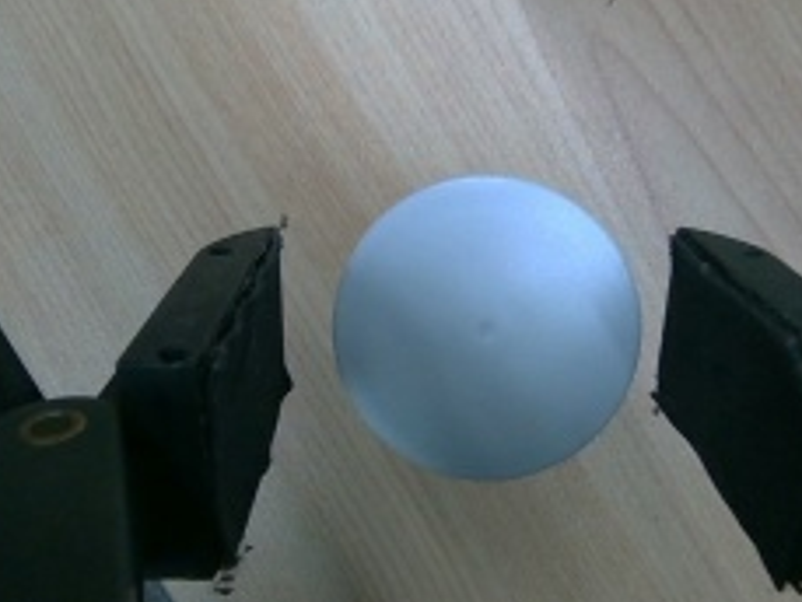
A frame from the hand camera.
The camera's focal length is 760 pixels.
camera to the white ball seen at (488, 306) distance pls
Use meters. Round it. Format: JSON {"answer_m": 0.10}
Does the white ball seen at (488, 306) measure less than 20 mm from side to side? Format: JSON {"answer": false}
